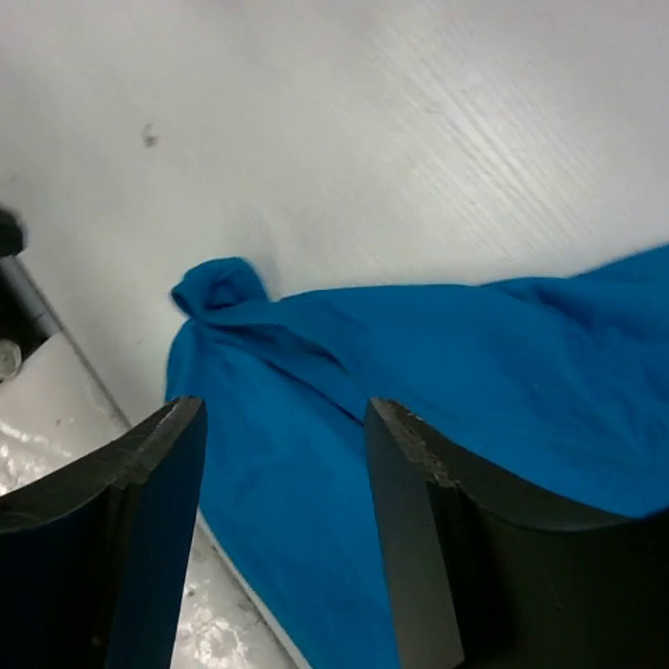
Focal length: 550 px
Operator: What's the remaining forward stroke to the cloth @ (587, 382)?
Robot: 0.070 m
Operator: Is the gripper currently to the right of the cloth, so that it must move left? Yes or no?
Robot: no
